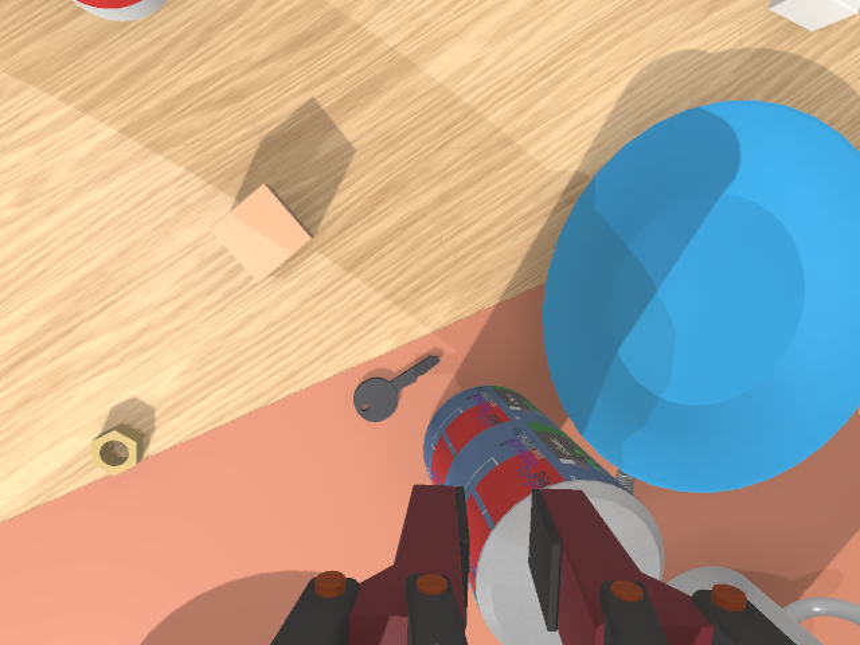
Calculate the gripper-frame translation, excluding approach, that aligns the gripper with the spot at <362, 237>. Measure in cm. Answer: left: 5.0, up: 6.6
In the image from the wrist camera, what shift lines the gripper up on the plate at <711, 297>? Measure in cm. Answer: right: 13.3, up: 3.4
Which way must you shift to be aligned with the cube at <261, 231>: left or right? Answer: left
